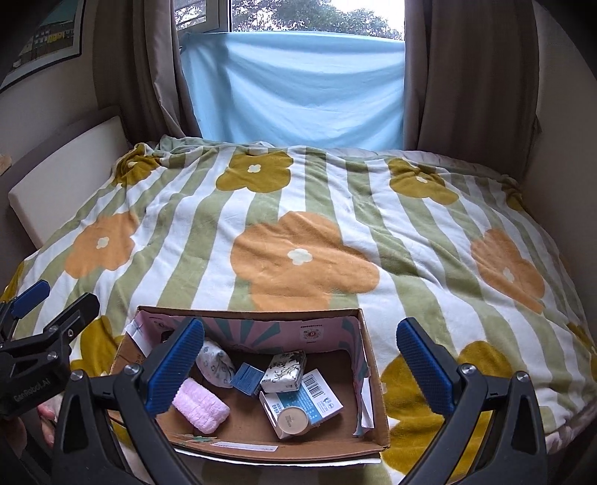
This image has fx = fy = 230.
1. What is the distance between the camera and the rolled pink towel at (199, 404) (cm)?
about 21.0 cm
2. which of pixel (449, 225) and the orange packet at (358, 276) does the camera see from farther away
I don't see any orange packet in this image.
3. Point to an open cardboard box.
(373, 410)
4. Tell me the distance from the viewpoint to the round cream lid at (293, 417). Measure in cm.
about 20.9 cm
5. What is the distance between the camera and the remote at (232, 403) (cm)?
This photo doesn't show any remote.
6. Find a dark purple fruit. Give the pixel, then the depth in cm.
I can't answer that: there isn't a dark purple fruit in the photo.
